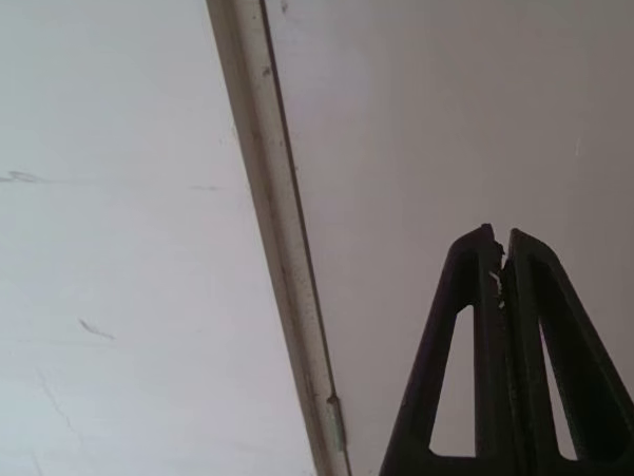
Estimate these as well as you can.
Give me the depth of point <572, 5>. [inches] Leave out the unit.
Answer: 19.9
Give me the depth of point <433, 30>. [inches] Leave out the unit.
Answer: 21.6
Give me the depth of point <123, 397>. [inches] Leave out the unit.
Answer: 35.8
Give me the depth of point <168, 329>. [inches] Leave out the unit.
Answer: 31.7
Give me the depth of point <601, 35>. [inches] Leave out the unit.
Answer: 20.2
